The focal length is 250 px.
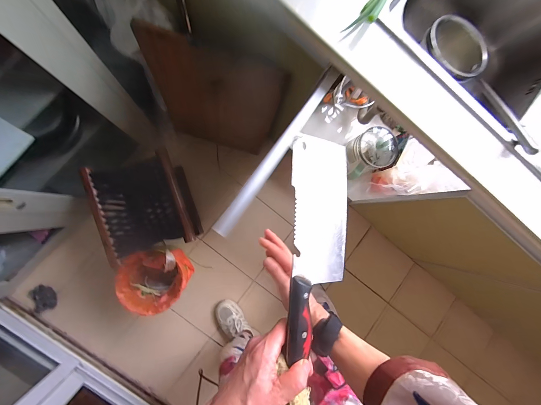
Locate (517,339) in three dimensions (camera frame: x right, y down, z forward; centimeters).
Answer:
(141.6, 78.8, 142.6)

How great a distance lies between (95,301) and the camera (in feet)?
3.324

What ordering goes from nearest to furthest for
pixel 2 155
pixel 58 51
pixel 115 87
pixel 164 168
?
pixel 58 51 < pixel 2 155 < pixel 115 87 < pixel 164 168

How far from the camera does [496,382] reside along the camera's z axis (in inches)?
60.35

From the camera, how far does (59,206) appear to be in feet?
2.530

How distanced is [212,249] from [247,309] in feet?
0.995

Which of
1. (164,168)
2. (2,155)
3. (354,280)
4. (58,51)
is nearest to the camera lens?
(58,51)

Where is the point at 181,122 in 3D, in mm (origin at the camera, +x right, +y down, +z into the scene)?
(-363, -326, 1011)

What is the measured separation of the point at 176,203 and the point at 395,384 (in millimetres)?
701

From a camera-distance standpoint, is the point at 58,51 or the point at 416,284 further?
the point at 416,284

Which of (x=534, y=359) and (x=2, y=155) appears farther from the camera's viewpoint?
(x=534, y=359)

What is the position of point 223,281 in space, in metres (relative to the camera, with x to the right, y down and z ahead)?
(-0.204, 0.347, 1.090)

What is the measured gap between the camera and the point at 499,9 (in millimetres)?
630

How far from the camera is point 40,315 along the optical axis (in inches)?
36.30

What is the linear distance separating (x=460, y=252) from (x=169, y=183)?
4.380 feet

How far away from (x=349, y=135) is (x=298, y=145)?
899 millimetres

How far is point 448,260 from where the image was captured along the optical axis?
125.9 centimetres

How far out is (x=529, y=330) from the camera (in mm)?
1366

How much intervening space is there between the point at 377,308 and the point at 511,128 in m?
0.975

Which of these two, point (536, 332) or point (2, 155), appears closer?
point (2, 155)

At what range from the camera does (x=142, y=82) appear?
87.1 cm

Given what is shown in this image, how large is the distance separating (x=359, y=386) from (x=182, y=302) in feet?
2.817

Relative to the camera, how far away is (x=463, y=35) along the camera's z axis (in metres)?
0.646
